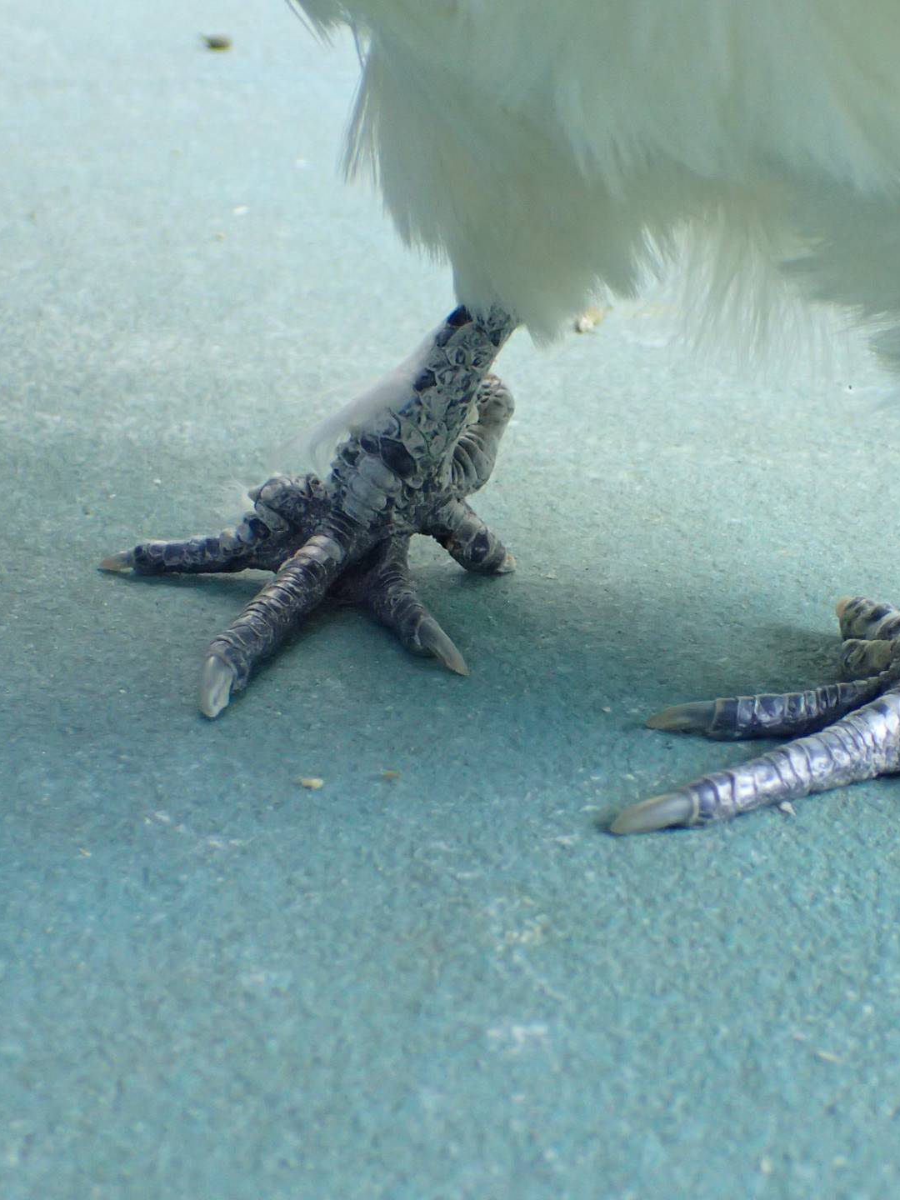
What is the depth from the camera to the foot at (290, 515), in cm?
39.6
